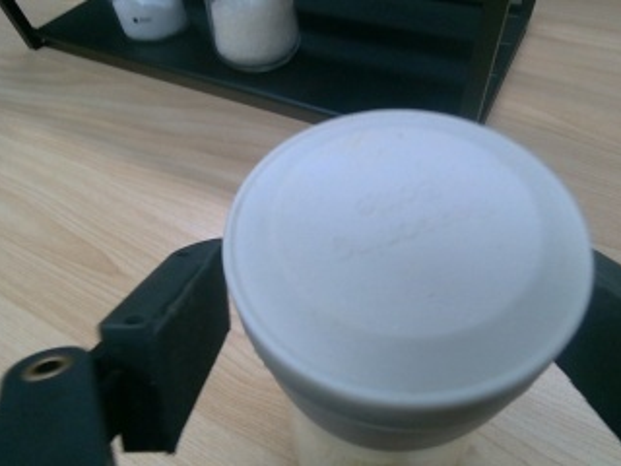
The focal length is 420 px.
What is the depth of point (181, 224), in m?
0.24
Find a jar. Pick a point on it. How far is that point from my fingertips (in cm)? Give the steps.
Where the fingertips would meet: pixel (370, 258), depth ≈ 11.2 cm
Jar: pixel (253, 24), depth ≈ 28.0 cm
Ahead = object depth - fingertip depth = 28.0 - 11.2 = 16.8 cm
Right of the fingertips ≈ -6.5 cm
Down from the fingertips ≈ -14.6 cm
Distance = sqrt(ahead^2 + right^2 + down^2) = sqrt(16.8^2 + (-6.5)^2 + (-14.6)^2) = 23.2 cm
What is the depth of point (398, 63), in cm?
31.7
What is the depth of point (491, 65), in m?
0.18
